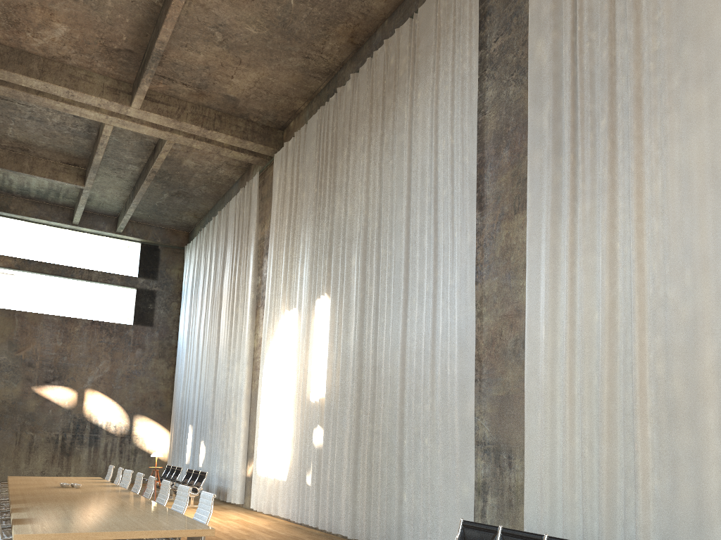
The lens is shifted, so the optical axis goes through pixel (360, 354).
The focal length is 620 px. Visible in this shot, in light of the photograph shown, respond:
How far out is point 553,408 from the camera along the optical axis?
6665 millimetres

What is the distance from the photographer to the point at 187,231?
23330 millimetres

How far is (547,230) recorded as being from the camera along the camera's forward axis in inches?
275

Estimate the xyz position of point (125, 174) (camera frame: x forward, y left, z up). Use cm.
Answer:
(1848, 701, 537)

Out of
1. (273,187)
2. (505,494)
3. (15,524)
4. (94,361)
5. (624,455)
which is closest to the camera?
(15,524)

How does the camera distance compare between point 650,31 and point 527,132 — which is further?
point 527,132

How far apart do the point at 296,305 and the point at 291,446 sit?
2974 mm

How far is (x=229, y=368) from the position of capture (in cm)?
1674

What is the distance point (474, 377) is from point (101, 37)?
10.3 metres

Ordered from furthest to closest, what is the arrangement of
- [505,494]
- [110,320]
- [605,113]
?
1. [110,320]
2. [505,494]
3. [605,113]

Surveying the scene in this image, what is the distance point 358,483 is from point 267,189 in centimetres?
912

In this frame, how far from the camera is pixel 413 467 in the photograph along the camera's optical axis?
873 centimetres

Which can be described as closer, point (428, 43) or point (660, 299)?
point (660, 299)

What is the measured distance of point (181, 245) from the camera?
76.2 feet

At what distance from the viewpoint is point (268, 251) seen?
50.9ft

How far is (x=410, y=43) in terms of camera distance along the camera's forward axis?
1021 centimetres

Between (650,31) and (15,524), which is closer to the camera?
(15,524)

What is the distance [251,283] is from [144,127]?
14.4ft

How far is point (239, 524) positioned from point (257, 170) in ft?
32.3

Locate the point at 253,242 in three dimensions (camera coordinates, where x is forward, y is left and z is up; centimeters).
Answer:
(1607, 277, 288)

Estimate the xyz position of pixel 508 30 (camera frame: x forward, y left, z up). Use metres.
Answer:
(8.29, -1.98, 4.33)

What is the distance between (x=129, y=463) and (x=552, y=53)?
1931cm

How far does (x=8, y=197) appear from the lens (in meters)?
20.5
